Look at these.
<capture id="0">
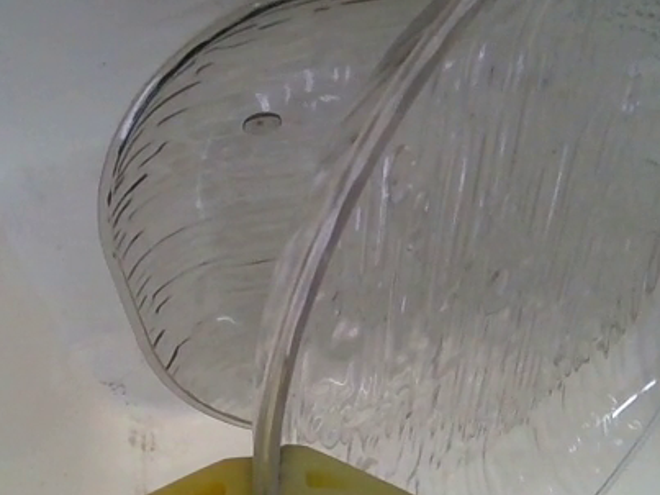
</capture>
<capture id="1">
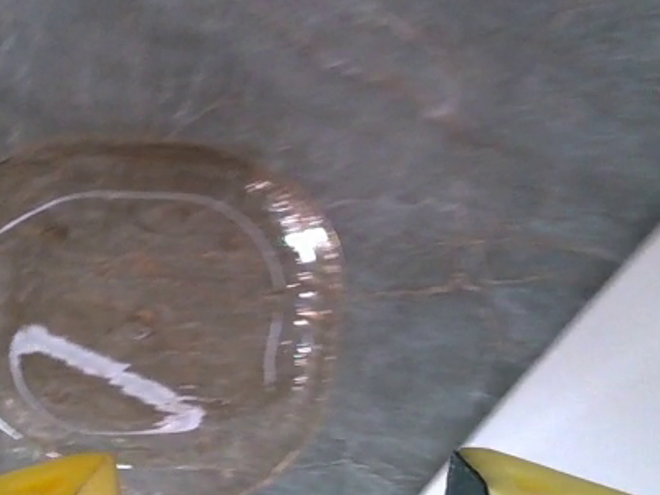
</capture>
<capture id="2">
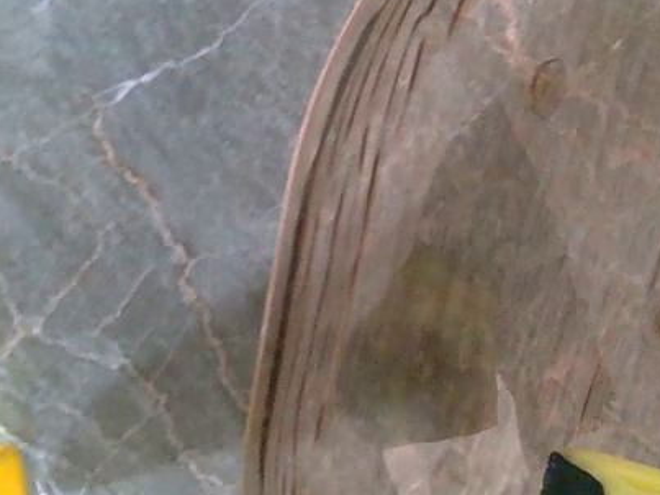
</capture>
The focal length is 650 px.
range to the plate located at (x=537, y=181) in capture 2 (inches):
4.0
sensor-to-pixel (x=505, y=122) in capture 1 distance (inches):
9.7
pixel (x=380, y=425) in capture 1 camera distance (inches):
10.7
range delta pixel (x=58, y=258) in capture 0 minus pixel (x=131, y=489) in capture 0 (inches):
-2.4
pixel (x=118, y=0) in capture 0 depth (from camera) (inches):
5.6
